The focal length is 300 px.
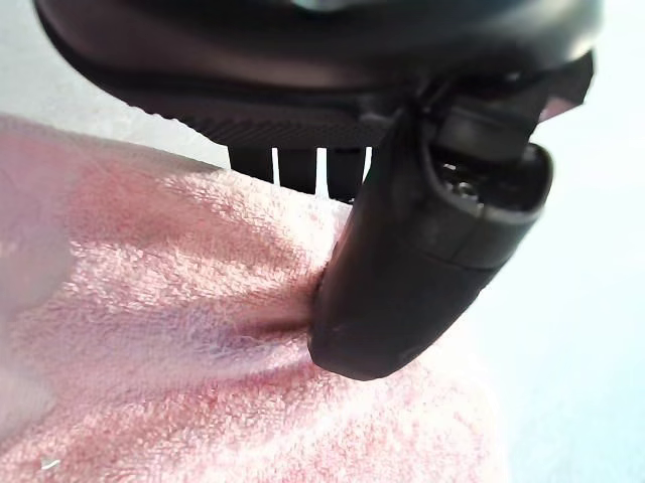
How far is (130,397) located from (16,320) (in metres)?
0.053

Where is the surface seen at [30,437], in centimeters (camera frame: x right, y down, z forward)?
(-10.2, 6.4, 10.3)

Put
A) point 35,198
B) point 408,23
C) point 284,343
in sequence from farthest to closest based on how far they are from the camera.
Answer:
point 35,198 > point 284,343 > point 408,23

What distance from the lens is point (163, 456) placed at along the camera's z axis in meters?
0.097

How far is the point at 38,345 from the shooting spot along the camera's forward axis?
0.109 metres

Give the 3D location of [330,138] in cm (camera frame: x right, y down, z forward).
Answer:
(0.1, -2.8, 7.5)

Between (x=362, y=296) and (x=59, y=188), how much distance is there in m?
0.129

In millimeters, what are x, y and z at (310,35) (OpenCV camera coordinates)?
(-2, -31, 43)

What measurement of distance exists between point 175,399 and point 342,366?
0.056m

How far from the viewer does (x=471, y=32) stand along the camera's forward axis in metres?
0.042

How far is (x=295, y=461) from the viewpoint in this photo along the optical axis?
0.098m

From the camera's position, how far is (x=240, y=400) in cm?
9.5

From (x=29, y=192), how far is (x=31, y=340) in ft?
0.191

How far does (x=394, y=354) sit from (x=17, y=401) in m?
0.132

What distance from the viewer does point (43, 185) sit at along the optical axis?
12.1 cm

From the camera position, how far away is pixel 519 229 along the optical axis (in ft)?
0.177

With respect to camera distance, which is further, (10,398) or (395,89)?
(10,398)

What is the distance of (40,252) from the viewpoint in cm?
11.6

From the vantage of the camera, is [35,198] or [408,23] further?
[35,198]

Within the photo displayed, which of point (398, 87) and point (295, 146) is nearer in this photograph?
point (398, 87)

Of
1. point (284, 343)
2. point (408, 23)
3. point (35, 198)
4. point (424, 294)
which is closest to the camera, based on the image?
point (408, 23)

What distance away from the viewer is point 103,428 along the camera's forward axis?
105 mm

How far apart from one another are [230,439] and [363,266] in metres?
0.071
